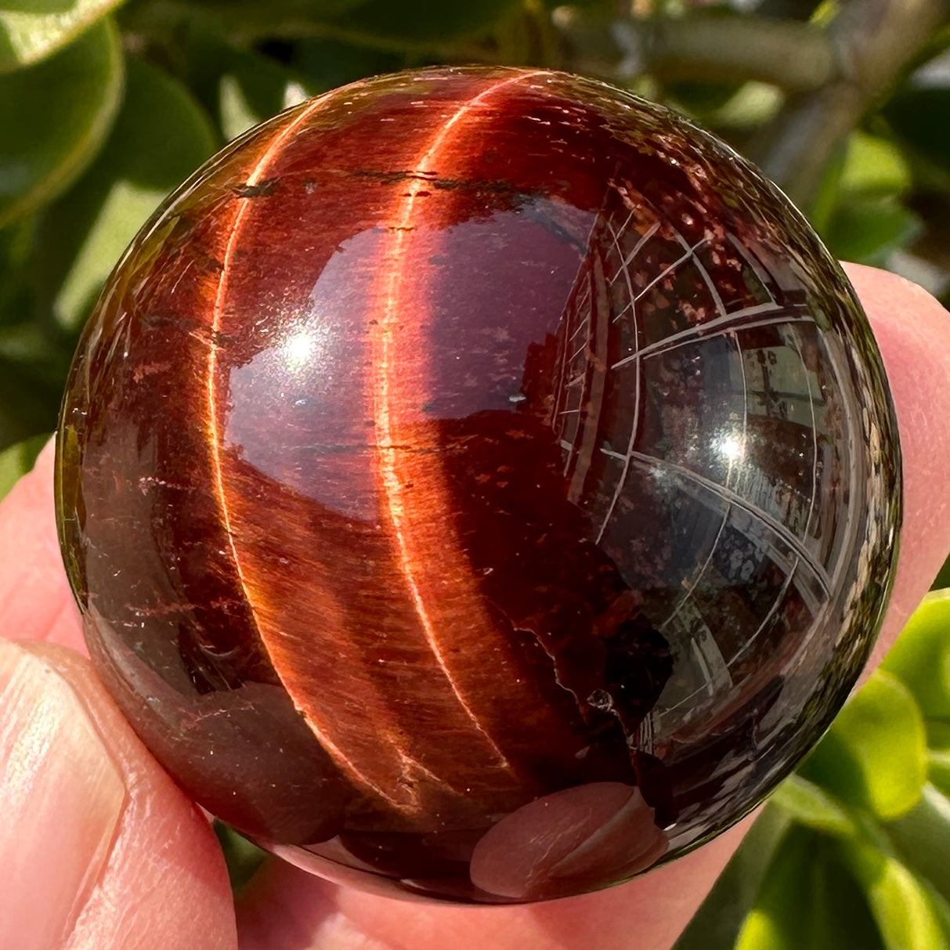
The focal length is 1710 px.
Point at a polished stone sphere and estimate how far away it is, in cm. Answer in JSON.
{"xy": [480, 484], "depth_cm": 8.3}
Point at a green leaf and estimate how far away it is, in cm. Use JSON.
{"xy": [119, 190], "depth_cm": 13.9}
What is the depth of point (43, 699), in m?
0.106
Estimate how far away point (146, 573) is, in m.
0.088
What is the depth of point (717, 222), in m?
0.088
